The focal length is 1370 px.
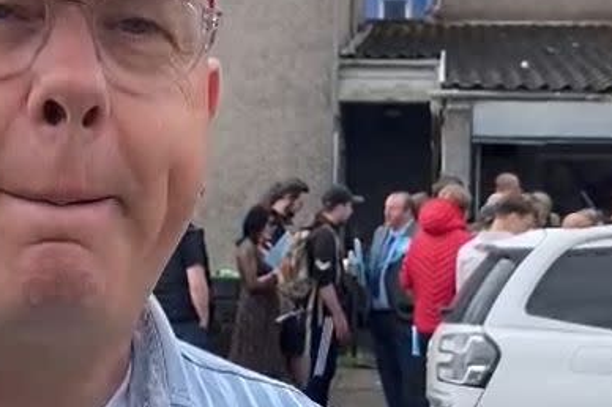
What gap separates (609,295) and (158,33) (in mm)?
6023

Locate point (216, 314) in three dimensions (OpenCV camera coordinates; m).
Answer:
(-0.74, 0.92, 11.34)

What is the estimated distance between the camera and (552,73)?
564 inches

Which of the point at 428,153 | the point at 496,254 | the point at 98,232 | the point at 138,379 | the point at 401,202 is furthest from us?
the point at 428,153

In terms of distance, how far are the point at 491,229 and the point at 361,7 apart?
10155 mm

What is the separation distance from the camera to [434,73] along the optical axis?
568 inches

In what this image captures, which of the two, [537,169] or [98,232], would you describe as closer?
[98,232]

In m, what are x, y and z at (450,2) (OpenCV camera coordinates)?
(1.98, -2.76, 18.96)

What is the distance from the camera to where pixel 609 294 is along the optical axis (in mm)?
7226

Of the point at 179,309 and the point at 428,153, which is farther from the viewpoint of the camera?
the point at 428,153

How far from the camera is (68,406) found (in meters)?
1.52

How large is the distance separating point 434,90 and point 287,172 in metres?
1.72

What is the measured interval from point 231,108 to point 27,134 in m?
12.5

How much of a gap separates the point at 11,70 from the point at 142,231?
0.21 metres

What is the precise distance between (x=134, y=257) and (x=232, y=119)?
40.8 ft

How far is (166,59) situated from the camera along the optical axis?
1500mm

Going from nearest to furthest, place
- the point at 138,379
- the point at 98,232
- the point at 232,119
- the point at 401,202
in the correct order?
the point at 98,232 → the point at 138,379 → the point at 401,202 → the point at 232,119

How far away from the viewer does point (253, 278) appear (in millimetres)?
9744

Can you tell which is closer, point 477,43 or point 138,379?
point 138,379

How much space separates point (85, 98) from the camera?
1.36 m

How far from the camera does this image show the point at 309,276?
9959 millimetres

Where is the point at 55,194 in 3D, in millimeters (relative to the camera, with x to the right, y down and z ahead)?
(-246, -9, 1338)

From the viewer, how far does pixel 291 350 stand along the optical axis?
32.8 feet
